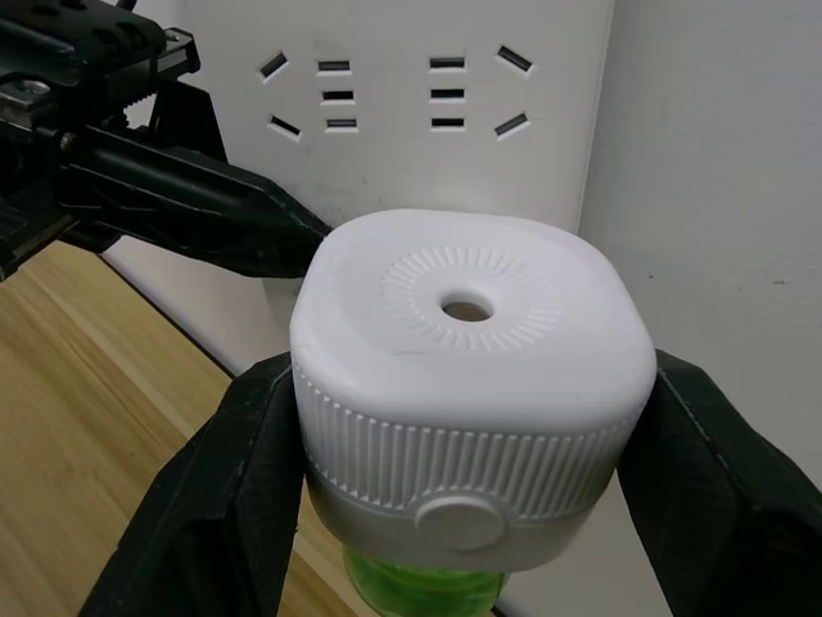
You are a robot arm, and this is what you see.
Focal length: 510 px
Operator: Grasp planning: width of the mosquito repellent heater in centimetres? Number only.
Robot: 5.0
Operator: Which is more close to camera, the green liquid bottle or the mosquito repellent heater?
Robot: mosquito repellent heater
